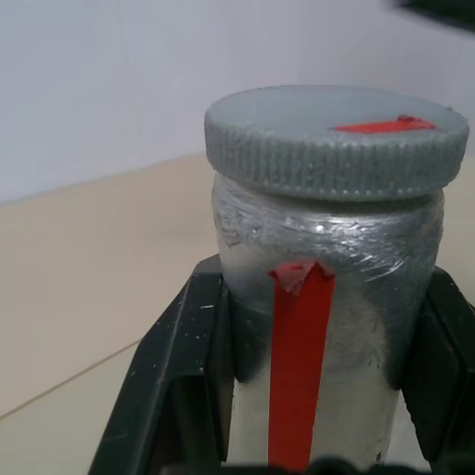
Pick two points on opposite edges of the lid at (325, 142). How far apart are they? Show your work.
True size ≈ 4.1 cm
Endpoints: (205, 135), (464, 151)
Apparent size = √((464 - 205)² + (151 - 135)²) = 259 px
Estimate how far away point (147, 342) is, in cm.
6.3
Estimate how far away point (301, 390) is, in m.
0.070
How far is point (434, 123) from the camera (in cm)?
6.2
